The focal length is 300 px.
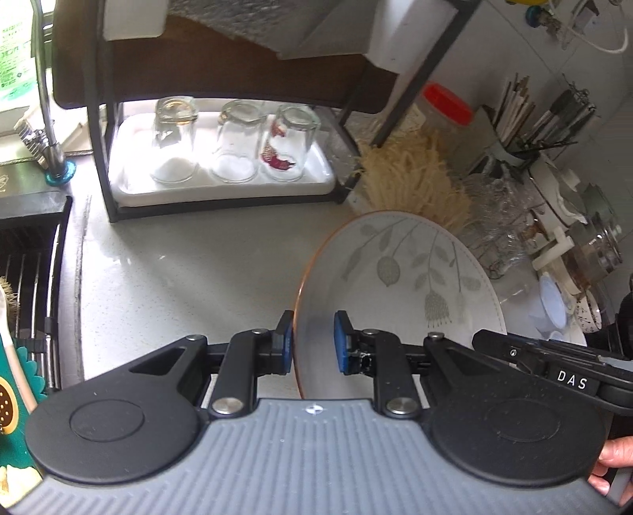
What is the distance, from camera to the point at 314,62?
0.28 m

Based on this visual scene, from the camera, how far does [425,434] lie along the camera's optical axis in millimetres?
51

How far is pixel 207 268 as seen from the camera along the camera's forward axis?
27.4 cm

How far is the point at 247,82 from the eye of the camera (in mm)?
274

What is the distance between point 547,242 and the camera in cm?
50.4

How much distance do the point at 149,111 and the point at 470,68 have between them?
1.729 ft

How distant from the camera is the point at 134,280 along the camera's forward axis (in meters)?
0.24

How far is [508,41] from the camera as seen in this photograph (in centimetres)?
35.5

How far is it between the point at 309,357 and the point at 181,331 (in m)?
0.14

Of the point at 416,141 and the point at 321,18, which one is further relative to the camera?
the point at 416,141

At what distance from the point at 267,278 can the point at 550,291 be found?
1.897 feet

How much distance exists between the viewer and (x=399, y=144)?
1.013ft

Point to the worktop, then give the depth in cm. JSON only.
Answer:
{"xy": [198, 258], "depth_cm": 27.6}

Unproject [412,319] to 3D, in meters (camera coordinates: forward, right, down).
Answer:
(0.201, 0.069, 0.050)

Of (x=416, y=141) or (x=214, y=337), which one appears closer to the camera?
(x=214, y=337)

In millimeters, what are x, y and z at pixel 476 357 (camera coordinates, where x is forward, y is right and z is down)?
(80, 51, 35)

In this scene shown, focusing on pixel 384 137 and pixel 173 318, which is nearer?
pixel 173 318

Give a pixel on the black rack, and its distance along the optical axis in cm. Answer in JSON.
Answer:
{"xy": [231, 76], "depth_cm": 25.9}

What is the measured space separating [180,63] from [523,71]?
62.8cm
